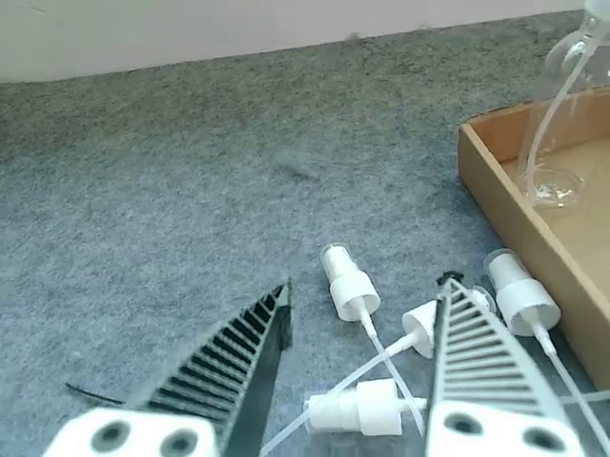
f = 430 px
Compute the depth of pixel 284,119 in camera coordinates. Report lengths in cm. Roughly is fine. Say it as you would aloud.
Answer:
thirty-six centimetres
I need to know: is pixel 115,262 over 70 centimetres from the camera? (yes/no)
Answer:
no
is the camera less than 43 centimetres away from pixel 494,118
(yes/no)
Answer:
yes
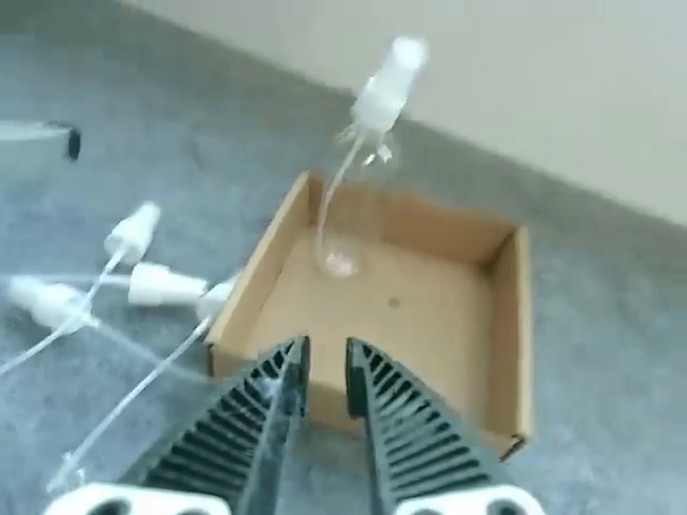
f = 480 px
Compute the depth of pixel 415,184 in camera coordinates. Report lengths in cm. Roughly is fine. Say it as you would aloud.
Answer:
forty-one centimetres
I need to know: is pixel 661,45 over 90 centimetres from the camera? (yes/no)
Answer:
no
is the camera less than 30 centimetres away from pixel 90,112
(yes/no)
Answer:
no
